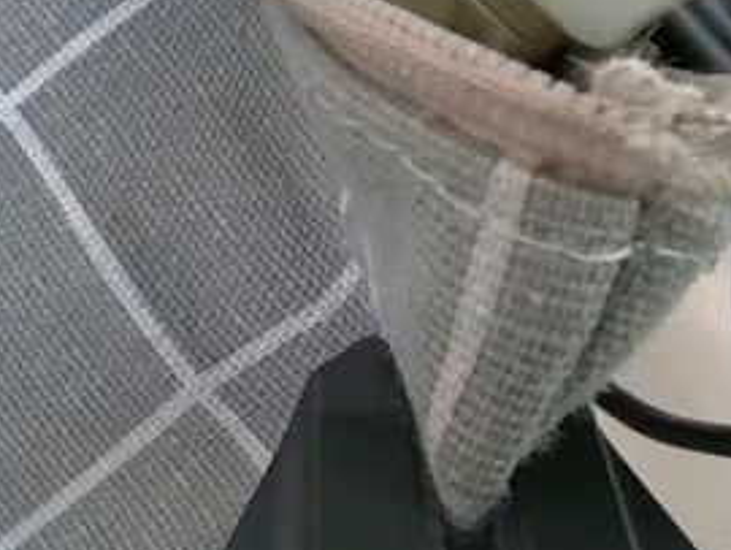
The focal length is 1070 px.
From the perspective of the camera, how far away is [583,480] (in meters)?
0.068

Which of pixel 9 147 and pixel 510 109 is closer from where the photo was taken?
pixel 510 109

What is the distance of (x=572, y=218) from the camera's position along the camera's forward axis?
61 millimetres

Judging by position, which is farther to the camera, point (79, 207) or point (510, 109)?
point (79, 207)

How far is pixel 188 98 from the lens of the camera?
0.128 m

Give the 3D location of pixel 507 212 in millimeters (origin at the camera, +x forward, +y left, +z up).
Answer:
(61, -8, 4)

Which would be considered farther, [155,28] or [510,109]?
[155,28]

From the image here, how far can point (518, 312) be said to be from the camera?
0.207 ft

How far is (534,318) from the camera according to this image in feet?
0.207

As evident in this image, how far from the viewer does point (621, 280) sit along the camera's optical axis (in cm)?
6.5

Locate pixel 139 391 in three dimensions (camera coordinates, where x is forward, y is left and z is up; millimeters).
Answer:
(123, 26, -14)

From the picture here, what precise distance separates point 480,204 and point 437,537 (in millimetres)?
20

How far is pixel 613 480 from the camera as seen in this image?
0.226 ft

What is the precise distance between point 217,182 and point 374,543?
0.229 ft

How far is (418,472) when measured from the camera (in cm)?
6.7

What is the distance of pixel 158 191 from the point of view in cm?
12.8

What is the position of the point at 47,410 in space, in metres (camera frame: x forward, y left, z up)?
(0.128, 0.039, -0.017)

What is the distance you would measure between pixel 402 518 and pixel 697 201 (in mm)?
25

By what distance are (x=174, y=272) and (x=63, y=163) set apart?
0.022 m

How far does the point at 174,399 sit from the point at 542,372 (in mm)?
65
